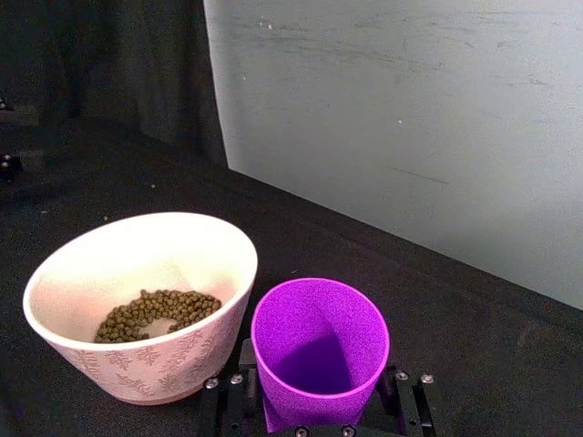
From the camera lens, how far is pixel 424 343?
0.273 metres

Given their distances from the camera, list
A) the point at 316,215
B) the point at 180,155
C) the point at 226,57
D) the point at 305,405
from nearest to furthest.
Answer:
the point at 305,405, the point at 316,215, the point at 180,155, the point at 226,57

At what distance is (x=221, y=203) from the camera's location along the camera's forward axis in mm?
453

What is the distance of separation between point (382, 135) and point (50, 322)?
0.623m

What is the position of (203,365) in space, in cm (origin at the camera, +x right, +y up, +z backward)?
(-5.1, -8.6, -20.9)

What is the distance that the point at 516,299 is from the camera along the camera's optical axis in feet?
1.022

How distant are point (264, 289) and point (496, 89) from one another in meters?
0.477

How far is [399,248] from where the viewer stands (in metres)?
0.371

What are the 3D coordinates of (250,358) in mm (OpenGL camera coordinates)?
(-17, -57, -146)

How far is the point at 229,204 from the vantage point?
1.478ft

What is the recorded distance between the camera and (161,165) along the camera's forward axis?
55.8 centimetres

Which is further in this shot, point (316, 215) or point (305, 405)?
point (316, 215)

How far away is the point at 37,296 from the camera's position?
0.204 meters

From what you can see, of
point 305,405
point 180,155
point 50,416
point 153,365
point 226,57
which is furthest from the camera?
point 226,57

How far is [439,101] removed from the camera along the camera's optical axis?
60.0 centimetres

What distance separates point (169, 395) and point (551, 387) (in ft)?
0.826

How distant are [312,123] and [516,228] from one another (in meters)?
0.444

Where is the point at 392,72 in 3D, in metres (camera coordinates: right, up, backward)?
(0.179, 0.260, -0.633)

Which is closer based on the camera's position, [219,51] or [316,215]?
[316,215]

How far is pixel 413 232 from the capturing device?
734 mm

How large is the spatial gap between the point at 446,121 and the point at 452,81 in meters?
0.064

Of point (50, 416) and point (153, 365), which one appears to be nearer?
point (153, 365)

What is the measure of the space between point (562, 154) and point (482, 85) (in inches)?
6.08
